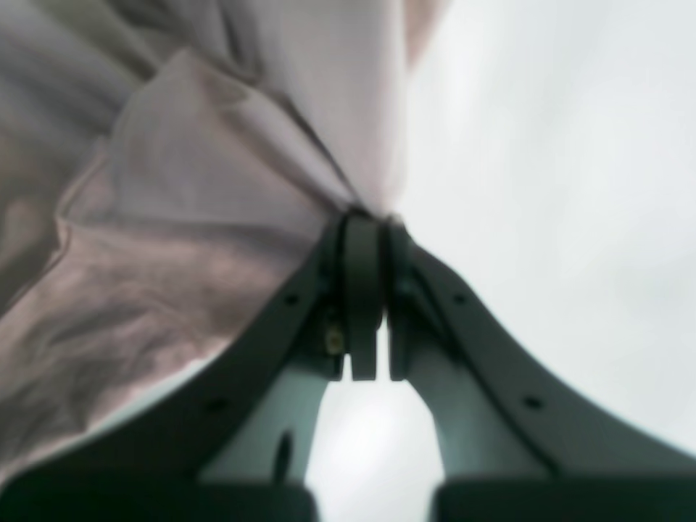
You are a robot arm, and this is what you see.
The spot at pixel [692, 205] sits 17.4 cm from the camera.
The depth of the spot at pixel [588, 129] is 18.5 cm.
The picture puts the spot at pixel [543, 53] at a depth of 19.2 cm.
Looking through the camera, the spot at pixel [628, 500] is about 3.5 cm away.
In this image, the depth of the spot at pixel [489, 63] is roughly 19.4 cm.
